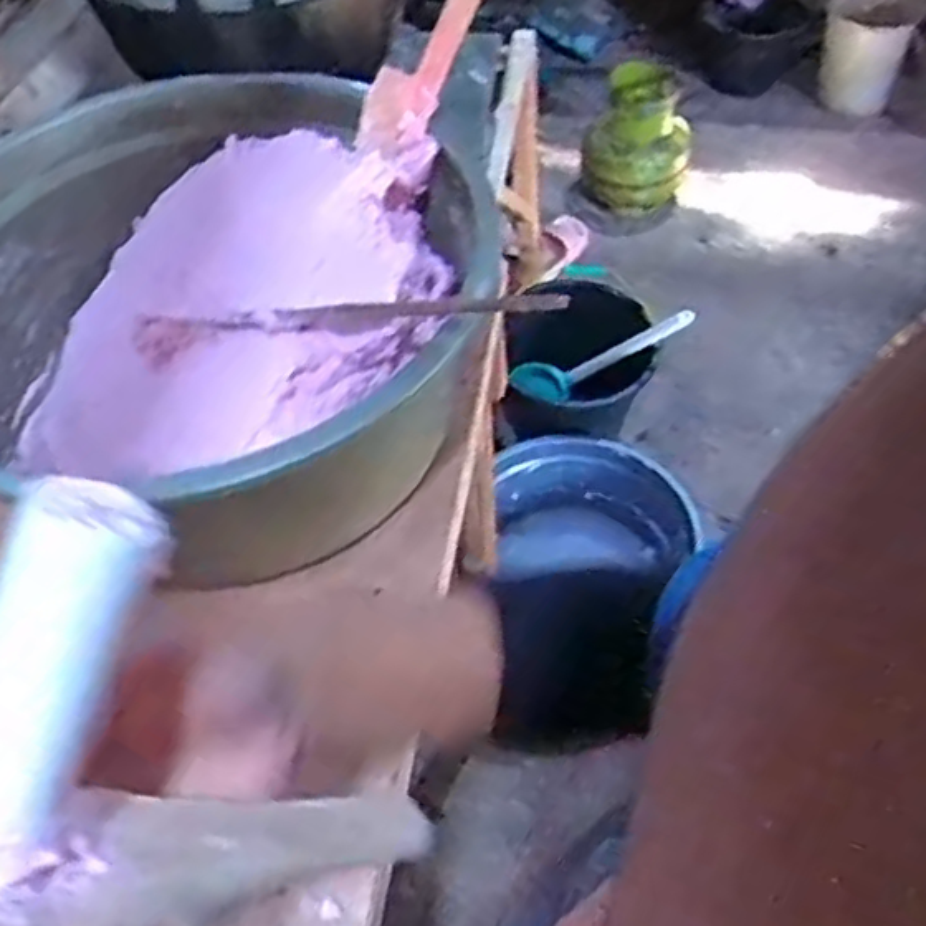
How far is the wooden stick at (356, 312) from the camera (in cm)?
56.6
